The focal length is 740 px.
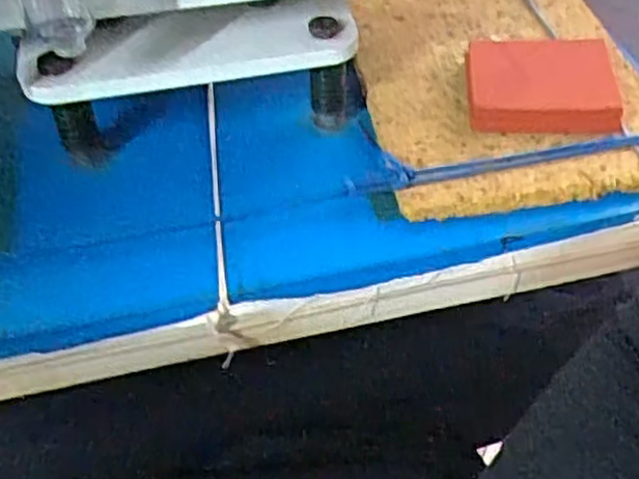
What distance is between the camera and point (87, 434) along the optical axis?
1.578ft

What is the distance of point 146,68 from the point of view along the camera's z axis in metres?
0.43

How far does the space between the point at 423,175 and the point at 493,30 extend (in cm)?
17.0

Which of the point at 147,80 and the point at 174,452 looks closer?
the point at 147,80

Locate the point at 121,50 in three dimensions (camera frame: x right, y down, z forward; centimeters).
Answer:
(-10.7, -10.4, 41.8)

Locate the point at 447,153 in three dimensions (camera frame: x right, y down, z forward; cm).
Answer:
(7.9, -5.3, 45.1)

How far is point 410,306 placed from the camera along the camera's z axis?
0.44 m

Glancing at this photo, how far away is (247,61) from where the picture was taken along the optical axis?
17.13 inches

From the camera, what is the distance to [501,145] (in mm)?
458

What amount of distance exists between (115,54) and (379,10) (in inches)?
9.06

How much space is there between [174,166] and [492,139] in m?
0.20

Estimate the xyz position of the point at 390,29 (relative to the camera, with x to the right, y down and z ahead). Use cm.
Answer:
(5.4, -15.9, 55.9)

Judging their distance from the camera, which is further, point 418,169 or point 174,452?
point 174,452

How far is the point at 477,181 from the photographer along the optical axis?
430 millimetres

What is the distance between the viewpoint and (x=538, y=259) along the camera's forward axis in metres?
0.43

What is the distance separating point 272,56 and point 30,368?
8.54 inches

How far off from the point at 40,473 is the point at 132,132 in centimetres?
21.7

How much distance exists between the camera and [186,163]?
449 millimetres

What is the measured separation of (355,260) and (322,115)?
11.2 centimetres

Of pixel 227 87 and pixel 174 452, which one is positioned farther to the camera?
pixel 174 452

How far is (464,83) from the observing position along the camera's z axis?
50.9 cm
